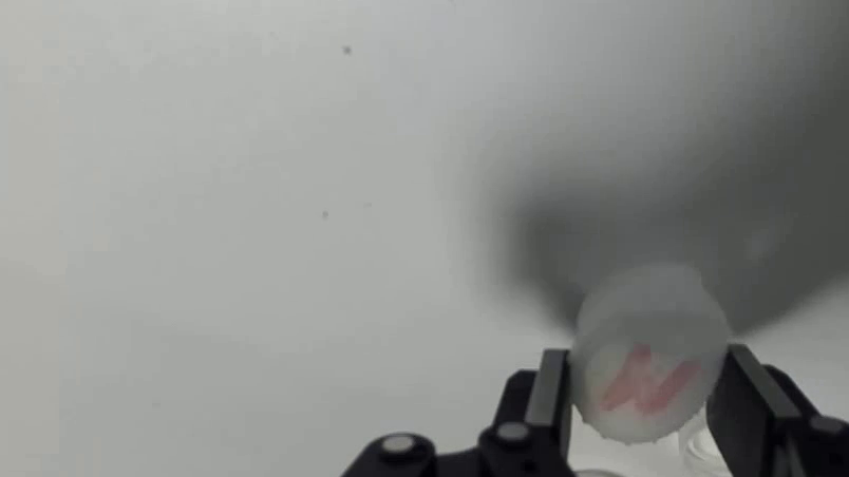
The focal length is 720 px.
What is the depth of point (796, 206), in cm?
16.1
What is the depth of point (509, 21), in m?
0.135
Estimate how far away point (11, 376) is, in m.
0.192
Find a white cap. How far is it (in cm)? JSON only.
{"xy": [651, 337], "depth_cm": 15.6}
